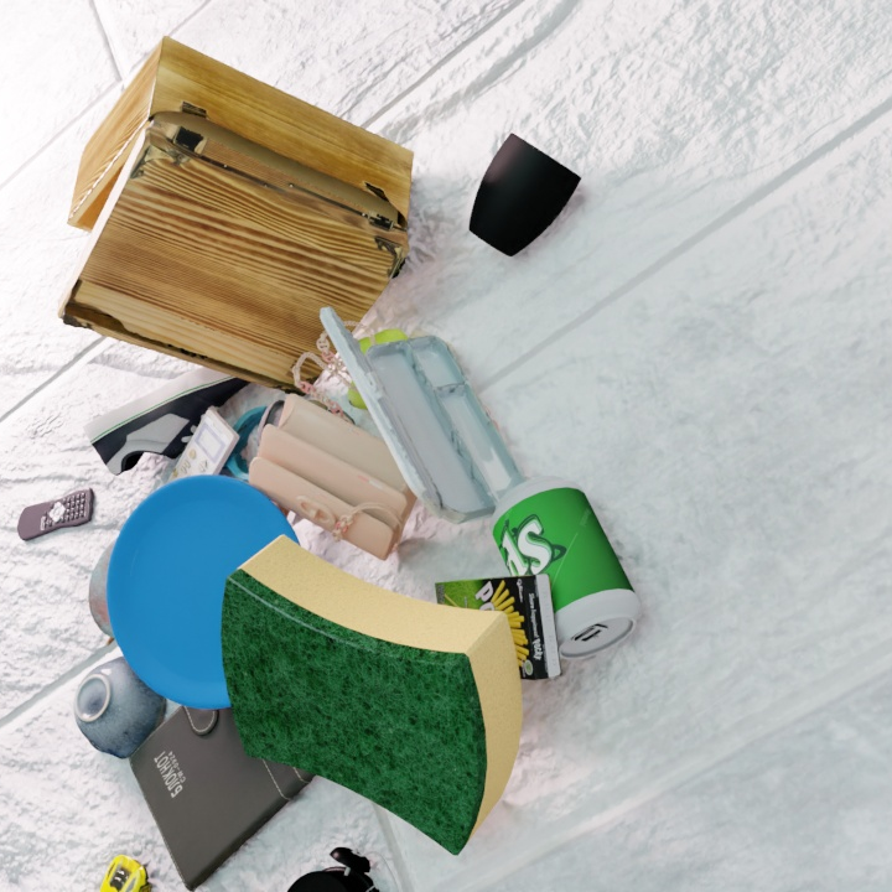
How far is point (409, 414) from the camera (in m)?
0.97
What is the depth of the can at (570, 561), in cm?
95.3
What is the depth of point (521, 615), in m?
0.94
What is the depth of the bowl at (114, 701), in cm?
119.5
